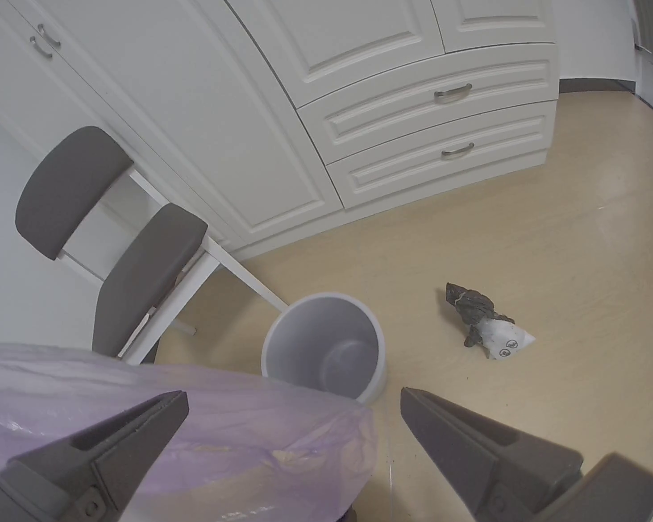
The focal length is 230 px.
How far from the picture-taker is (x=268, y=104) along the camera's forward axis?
0.500 m

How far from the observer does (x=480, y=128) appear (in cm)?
57.8

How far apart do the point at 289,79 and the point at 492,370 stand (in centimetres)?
80.5

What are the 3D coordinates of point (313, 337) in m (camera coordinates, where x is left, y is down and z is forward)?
(0.028, 0.179, 0.525)

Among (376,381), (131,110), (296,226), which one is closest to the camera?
(376,381)

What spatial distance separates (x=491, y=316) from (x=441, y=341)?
0.135m

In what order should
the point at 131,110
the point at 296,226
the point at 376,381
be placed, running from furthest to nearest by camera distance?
the point at 296,226
the point at 131,110
the point at 376,381

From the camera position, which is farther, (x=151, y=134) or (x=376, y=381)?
(x=151, y=134)

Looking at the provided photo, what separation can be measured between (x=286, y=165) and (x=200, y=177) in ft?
0.884

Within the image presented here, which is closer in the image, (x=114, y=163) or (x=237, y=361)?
(x=114, y=163)

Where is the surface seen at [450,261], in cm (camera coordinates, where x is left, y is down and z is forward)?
(-35.4, -0.3, 63.4)

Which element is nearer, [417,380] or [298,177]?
[417,380]

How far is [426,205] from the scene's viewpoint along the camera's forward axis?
0.781 meters

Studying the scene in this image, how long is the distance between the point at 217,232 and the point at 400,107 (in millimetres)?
724

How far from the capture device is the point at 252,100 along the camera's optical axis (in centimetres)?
48.6

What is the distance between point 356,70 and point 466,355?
0.700 m

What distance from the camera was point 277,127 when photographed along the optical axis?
0.552m

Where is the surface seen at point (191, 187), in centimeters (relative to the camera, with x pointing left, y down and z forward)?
(41.9, -24.3, 64.3)

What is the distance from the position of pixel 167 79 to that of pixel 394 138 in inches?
23.81

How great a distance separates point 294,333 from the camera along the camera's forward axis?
479 mm

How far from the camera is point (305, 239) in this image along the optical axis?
0.910 meters

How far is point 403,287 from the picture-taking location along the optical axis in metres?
0.645

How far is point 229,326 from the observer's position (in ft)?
2.600
